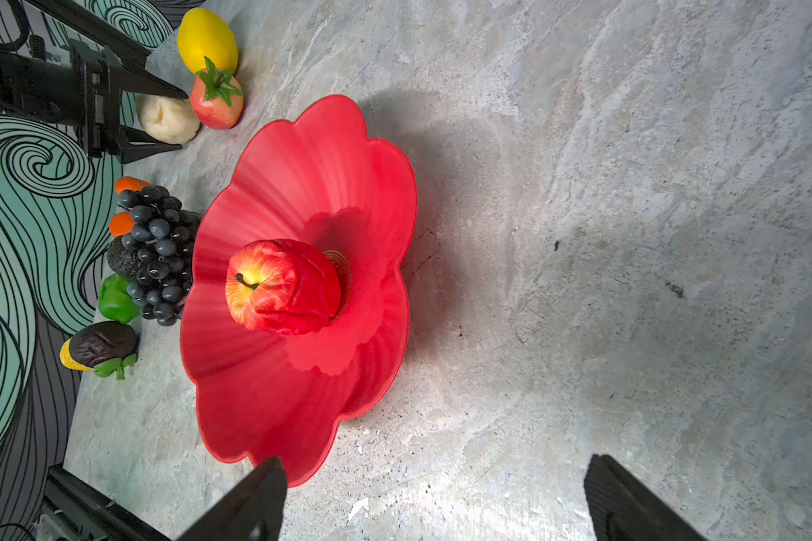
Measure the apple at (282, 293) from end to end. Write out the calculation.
True size ≈ 6.0 cm
Edges: (277, 333), (290, 240)
Size in pixels = √((290 − 277)² + (333 − 240)²) = 94 px
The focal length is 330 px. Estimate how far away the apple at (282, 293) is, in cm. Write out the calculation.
Distance = focal length × true size / size in pixels = 330 × 6.0 / 94 = 21.1 cm
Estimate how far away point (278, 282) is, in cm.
21.3
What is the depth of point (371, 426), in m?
0.23
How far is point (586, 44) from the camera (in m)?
0.20
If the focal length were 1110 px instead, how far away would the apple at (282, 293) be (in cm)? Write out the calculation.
Distance = focal length × true size / size in pixels = 1110 × 6.0 / 94 = 70.9 cm
